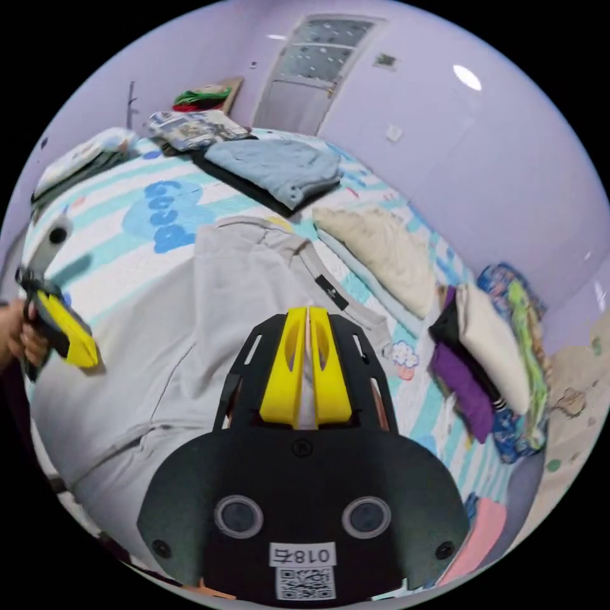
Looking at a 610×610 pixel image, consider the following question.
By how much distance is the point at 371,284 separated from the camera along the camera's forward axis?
345 mm

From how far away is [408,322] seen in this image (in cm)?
33.8

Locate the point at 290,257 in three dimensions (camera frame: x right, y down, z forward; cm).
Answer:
(-2.9, -9.2, 29.2)

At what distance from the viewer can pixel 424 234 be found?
2.497 ft

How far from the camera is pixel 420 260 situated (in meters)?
0.393

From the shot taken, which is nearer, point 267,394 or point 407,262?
point 267,394

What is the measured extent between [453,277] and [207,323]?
0.961m

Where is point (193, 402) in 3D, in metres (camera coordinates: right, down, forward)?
(-0.114, 0.089, 0.146)

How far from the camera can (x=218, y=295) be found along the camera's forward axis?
0.203 m

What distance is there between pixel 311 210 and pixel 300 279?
0.225 metres

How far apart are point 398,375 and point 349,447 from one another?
11.32 inches

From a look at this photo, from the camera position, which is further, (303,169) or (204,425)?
(303,169)

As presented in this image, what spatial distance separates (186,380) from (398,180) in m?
1.390

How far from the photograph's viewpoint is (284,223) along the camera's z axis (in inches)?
13.28

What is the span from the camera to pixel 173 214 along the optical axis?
24.4 cm

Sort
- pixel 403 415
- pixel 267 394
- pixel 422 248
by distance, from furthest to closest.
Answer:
pixel 422 248, pixel 403 415, pixel 267 394

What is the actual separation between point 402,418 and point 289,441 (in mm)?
296

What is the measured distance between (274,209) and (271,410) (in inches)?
15.06

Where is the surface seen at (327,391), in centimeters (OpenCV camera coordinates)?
(0.8, 3.2, 6.9)

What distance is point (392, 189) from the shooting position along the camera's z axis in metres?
0.941

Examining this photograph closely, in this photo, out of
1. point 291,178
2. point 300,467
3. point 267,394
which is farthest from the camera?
point 291,178

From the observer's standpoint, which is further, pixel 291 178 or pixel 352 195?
pixel 352 195

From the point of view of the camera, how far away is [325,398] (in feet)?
0.218
